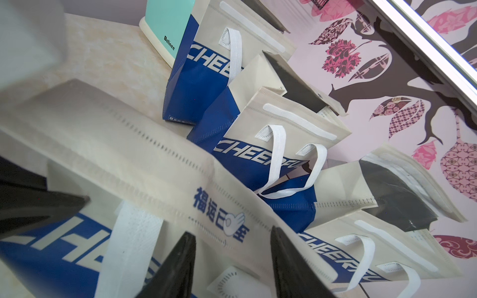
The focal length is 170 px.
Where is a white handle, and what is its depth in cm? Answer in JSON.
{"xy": [348, 239], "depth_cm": 23.2}
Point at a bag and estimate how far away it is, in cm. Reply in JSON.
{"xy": [234, 34], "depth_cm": 26.7}
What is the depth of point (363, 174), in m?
0.233
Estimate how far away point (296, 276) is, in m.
0.062
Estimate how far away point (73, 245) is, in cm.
12.7
